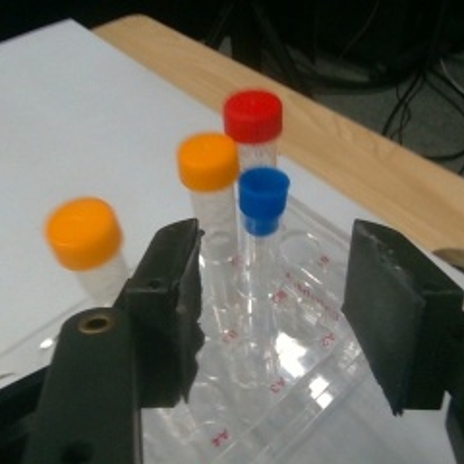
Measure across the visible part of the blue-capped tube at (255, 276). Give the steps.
Actual size ≈ 1.7 cm
Opposite edges: (238, 276), (281, 277)
Size in pixels = √((281 − 238)² + (277 − 276)²) = 43 px
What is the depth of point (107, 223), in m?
0.12
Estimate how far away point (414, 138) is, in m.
1.33
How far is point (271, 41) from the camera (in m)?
1.39
